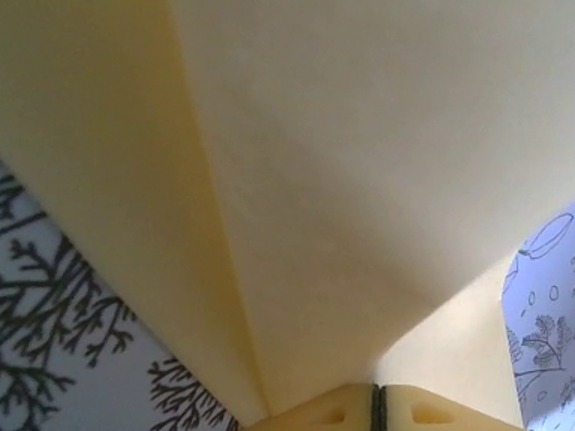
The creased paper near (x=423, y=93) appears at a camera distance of 81 millimeters.
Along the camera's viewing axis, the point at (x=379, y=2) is 71 millimeters out.
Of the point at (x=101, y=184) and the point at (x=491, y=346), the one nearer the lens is the point at (x=101, y=184).
